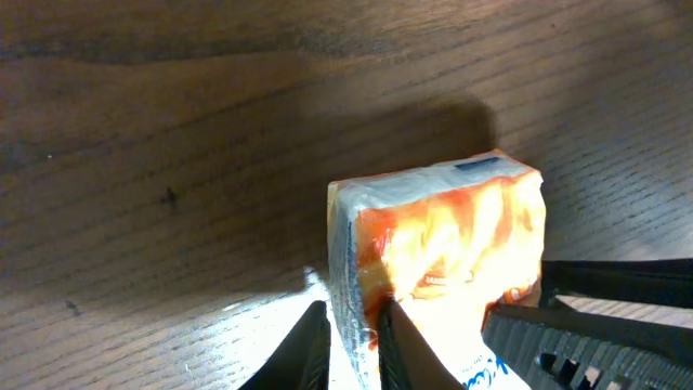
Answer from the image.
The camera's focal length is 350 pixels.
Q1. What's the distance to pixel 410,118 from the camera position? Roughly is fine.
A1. 10cm

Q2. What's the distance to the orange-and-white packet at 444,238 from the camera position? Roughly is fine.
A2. 8cm

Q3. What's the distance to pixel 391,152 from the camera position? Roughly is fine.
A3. 10cm

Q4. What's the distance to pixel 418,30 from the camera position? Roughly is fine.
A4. 9cm

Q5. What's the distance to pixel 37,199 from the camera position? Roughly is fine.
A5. 8cm

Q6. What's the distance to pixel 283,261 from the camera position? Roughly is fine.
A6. 10cm

